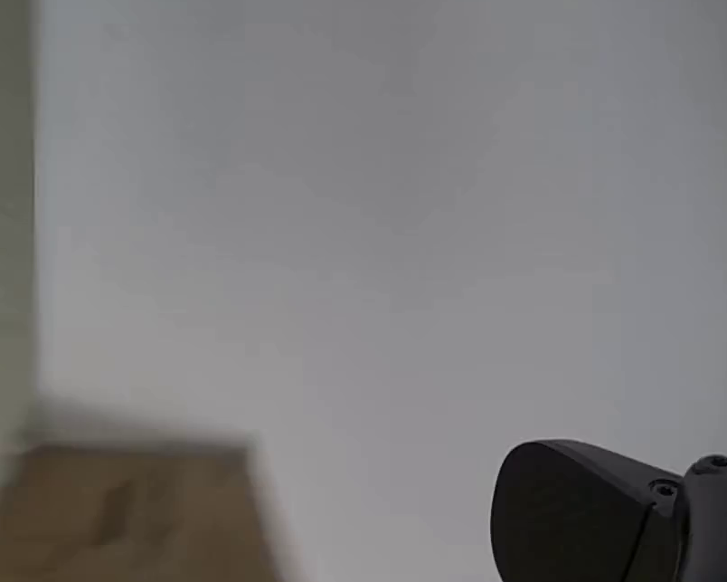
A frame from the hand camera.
1. What is the distance between the camera and the spot at (429, 131)? (Unit: m)
The spot at (429, 131) sits about 1.28 m away.
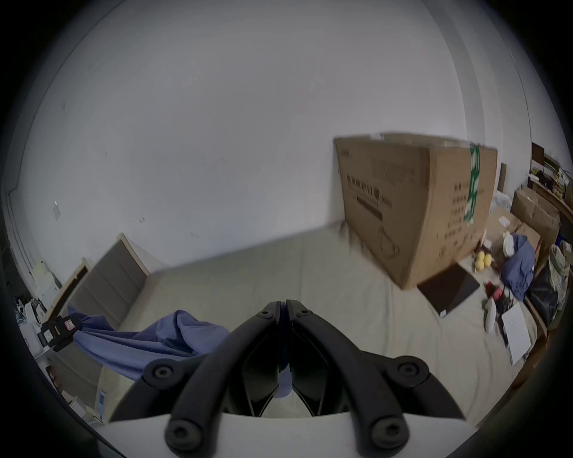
2. What is the distance between the camera and the spot at (372, 290)? (Unit: m)
The spot at (372, 290) sits about 0.53 m away.
